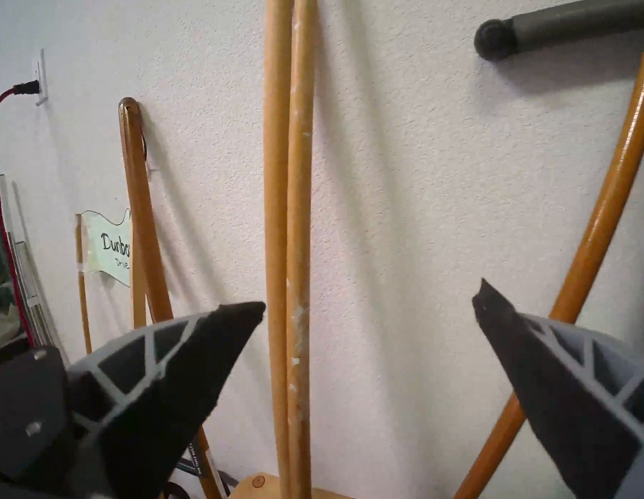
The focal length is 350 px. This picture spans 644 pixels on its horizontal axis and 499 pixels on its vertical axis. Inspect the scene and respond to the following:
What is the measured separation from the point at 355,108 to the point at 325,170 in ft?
0.277

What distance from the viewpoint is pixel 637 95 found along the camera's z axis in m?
0.204

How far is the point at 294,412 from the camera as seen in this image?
1.245 feet

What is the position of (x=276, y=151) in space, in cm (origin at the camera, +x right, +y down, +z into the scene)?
(-5.1, -10.6, 37.5)

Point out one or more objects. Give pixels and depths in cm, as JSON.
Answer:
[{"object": "plain wooden stick", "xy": [277, 164], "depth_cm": 37.6}]

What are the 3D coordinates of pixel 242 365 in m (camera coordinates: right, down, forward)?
(-0.139, 0.201, 0.622)

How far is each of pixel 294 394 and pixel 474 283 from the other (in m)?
0.235

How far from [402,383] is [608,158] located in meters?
0.379

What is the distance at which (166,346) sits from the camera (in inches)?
3.32

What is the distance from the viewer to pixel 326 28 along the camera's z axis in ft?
1.218

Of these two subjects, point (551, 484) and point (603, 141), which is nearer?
point (603, 141)

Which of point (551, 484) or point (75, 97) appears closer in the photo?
point (551, 484)

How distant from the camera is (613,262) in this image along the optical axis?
0.309 m

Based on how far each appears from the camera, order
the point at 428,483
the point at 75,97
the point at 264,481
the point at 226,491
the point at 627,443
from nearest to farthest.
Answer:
the point at 627,443, the point at 428,483, the point at 75,97, the point at 264,481, the point at 226,491

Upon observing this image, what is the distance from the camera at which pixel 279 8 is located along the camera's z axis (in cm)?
35.4

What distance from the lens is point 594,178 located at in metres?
0.295

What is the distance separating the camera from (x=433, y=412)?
0.474 metres

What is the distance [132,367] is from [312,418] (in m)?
0.569
